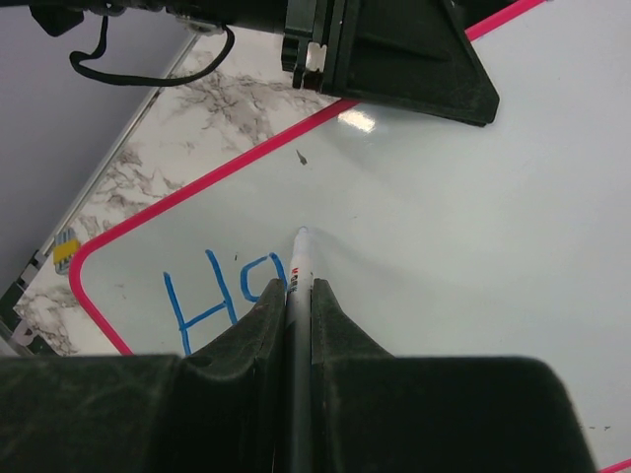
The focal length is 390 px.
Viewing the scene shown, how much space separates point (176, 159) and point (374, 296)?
334 mm

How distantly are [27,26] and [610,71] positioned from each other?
50.1 cm

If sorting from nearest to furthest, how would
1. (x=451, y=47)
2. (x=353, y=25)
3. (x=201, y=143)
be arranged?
1. (x=353, y=25)
2. (x=451, y=47)
3. (x=201, y=143)

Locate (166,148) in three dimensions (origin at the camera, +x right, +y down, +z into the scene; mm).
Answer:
(-182, -108, 461)

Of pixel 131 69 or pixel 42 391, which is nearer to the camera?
pixel 42 391

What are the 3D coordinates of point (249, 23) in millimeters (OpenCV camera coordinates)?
(-28, -88, 157)

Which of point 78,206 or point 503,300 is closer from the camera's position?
point 503,300

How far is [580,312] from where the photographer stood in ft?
0.734

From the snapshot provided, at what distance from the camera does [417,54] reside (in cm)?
16.3

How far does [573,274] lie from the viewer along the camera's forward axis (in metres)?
0.218

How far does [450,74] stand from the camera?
0.171 metres

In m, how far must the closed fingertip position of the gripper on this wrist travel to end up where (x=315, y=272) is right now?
0.057

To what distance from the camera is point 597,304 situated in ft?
0.731

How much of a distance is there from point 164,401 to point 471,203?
19.8 centimetres

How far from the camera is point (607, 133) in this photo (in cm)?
20.0

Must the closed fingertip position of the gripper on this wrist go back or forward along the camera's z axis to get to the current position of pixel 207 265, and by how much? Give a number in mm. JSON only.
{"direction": "forward", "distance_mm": 54}

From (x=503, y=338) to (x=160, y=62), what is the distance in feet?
1.737

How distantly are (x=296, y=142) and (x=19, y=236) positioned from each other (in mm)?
468

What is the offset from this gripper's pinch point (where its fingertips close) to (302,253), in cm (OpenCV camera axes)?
(-0.1, -1.3, 1.4)

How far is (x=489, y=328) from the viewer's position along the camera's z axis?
22.3cm

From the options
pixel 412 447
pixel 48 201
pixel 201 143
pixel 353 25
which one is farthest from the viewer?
pixel 48 201

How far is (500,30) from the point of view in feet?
0.592

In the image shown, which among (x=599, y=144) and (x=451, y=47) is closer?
(x=451, y=47)

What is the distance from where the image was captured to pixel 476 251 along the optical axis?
0.690ft

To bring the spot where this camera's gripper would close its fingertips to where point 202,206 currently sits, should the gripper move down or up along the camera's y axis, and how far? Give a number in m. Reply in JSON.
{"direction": "up", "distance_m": 0.036}

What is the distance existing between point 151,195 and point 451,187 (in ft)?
1.187

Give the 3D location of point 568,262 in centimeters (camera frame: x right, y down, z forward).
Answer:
(14.1, 1.3, 21.6)
